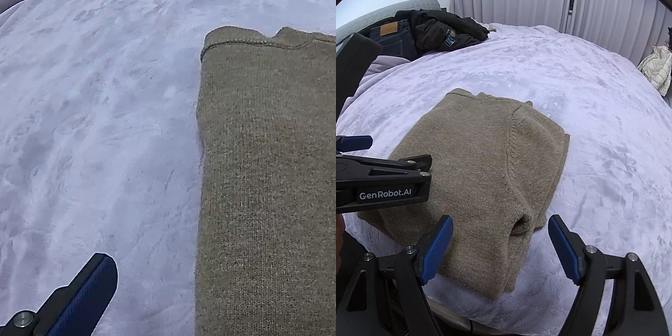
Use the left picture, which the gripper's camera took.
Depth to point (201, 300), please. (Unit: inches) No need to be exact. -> It's 5in away.
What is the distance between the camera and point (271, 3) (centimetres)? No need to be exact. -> That's 27cm.
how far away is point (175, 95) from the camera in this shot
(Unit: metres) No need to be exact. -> Roughly 0.24m.
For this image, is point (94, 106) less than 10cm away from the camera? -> No.
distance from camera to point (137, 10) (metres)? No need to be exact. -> Estimated at 0.34m.
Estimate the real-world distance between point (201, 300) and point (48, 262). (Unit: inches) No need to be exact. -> The distance is about 5in.
